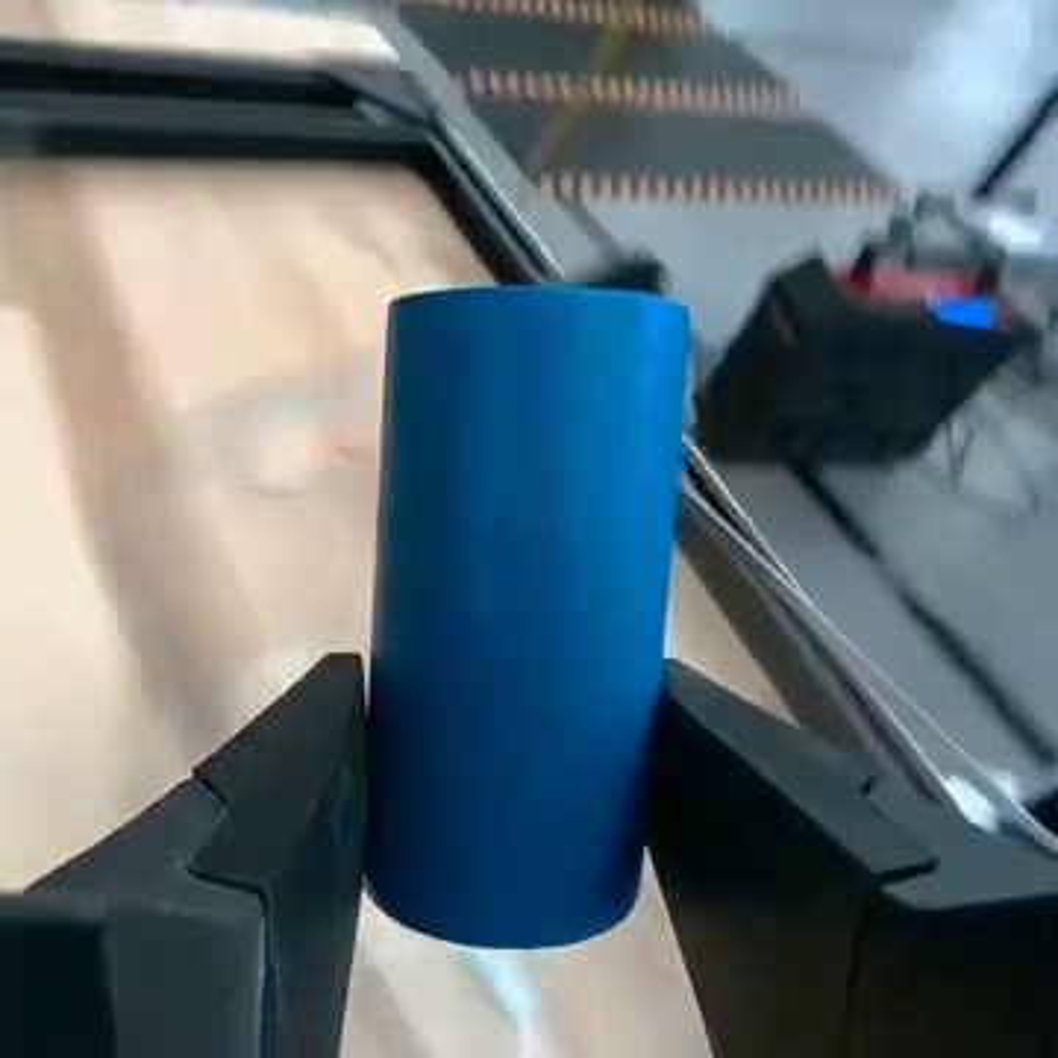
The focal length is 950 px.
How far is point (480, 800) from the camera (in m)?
0.091
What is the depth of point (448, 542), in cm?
9.0
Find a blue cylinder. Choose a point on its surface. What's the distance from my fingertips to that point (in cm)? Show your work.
Where the fingertips would meet: at (516, 694), depth ≈ 10.9 cm
Blue cylinder: at (533, 368), depth ≈ 8.6 cm
Forward = object depth - fingertip depth = 8.6 - 10.9 = -2.3 cm
Right of the fingertips ≈ -0.1 cm
Down from the fingertips ≈ -3.3 cm
Straight-line distance = √(forward² + right² + down²) = √((-2.3)² + (-0.1)² + (-3.3)²) = 4.0 cm
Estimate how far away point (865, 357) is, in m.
1.749
